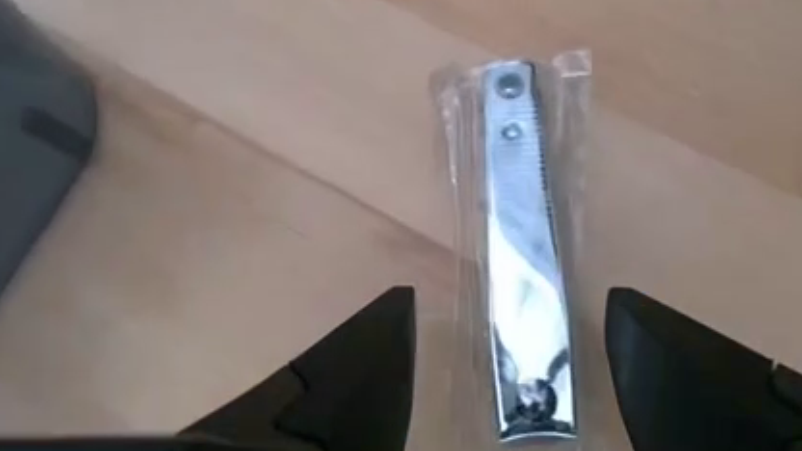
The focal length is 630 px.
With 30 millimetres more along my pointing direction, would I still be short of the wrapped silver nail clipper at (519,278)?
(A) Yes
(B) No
B

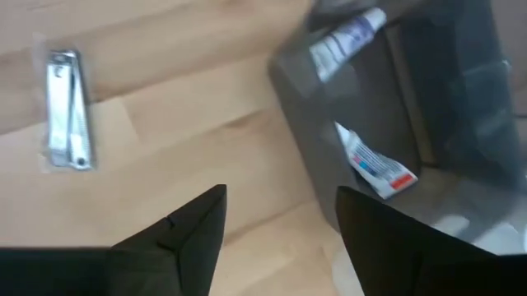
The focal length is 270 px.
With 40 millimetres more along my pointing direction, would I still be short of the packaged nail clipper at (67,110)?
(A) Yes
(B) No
A

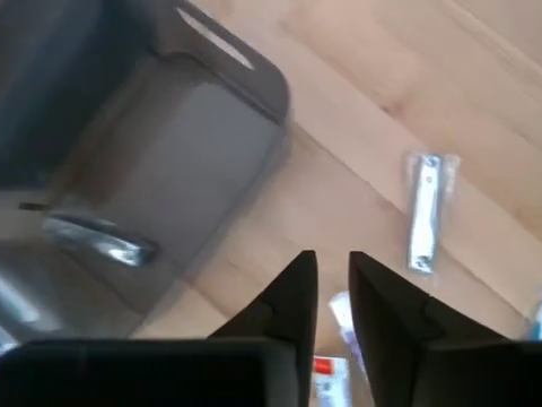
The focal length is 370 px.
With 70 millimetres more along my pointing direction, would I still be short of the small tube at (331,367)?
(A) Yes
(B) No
A

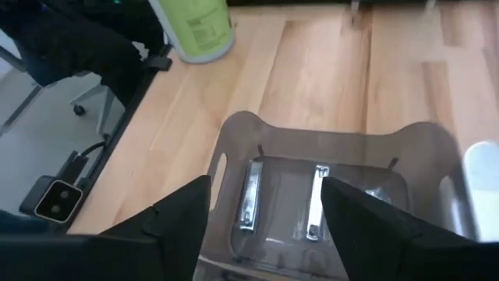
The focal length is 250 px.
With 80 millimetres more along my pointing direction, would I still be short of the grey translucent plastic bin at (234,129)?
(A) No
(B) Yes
B

